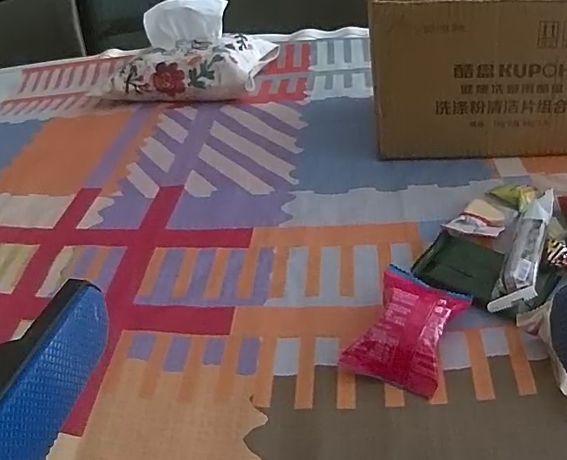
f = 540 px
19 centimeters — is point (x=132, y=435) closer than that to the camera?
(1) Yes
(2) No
2
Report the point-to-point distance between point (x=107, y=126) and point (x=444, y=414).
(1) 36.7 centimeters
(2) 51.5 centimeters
2
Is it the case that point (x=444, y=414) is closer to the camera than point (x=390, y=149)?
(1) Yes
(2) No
1
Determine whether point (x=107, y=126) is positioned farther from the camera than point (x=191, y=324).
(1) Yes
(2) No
1
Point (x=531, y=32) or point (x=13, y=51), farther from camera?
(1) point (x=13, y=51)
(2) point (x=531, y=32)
1
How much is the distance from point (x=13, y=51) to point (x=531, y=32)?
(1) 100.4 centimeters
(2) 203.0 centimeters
1
